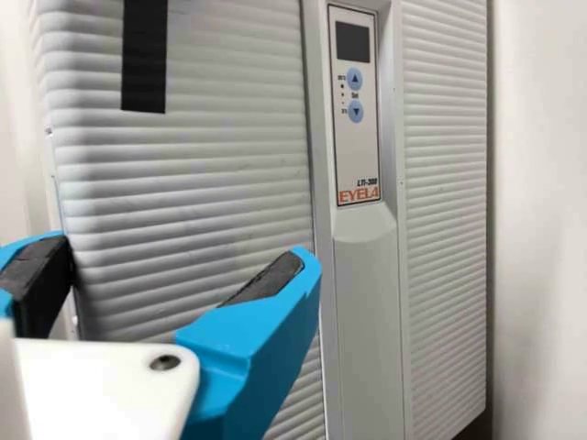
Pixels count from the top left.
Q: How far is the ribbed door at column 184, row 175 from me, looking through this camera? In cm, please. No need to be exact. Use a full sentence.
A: From the viewpoint of this photo, the ribbed door at column 184, row 175 is 15 cm away.
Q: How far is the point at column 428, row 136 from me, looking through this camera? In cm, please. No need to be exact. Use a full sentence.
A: From the viewpoint of this photo, the point at column 428, row 136 is 22 cm away.
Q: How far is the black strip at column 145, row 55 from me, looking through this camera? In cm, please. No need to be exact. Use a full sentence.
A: From the viewpoint of this photo, the black strip at column 145, row 55 is 14 cm away.
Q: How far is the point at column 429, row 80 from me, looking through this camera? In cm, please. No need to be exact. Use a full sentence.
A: From the viewpoint of this photo, the point at column 429, row 80 is 21 cm away.
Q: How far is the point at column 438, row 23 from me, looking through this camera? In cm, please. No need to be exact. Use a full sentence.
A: From the viewpoint of this photo, the point at column 438, row 23 is 21 cm away.
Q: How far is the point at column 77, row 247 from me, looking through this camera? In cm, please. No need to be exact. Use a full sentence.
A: From the viewpoint of this photo, the point at column 77, row 247 is 14 cm away.
